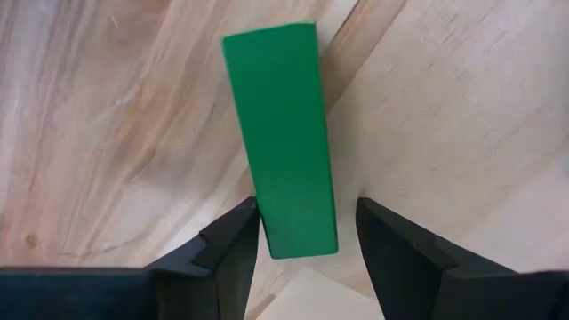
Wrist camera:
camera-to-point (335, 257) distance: 0.126 m
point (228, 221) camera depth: 0.082 m
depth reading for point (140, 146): 0.102 m
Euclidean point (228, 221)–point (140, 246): 0.066 m
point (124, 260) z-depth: 0.128 m
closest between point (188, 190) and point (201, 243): point (201, 243)
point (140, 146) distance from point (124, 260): 0.060 m
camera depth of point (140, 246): 0.124 m
